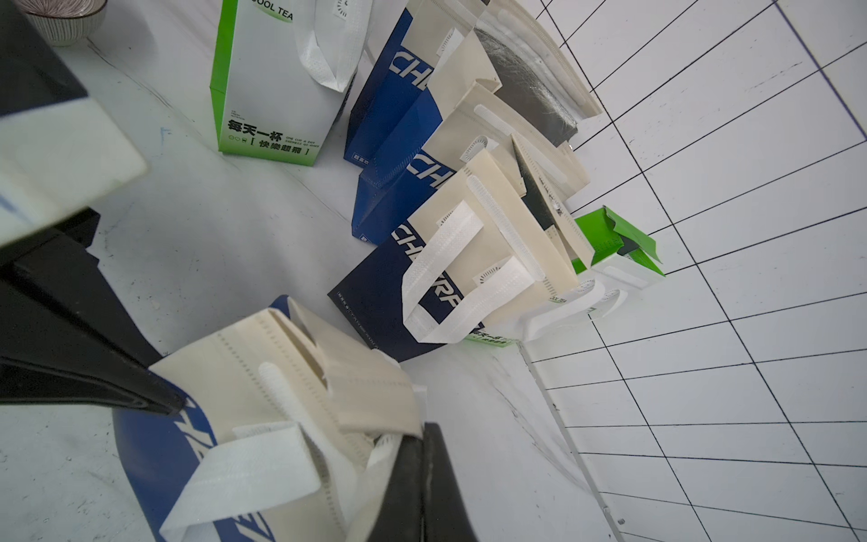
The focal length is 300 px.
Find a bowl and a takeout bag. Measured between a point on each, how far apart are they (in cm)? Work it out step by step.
Bowl: at (64, 21), depth ≈ 30.7 cm
Takeout bag: at (459, 121), depth ≈ 30.8 cm
Offset across the image ≈ 41.2 cm
Depth offset = 30.8 - 30.7 = 0.1 cm
Straight-line distance = sqrt(offset across the image^2 + depth offset^2) = sqrt(41.2^2 + 0.1^2) = 41.2 cm
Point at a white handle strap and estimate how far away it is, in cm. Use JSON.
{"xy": [329, 77], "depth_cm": 32.9}
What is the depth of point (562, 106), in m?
0.375
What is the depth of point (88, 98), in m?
0.074
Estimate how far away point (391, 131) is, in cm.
45.9
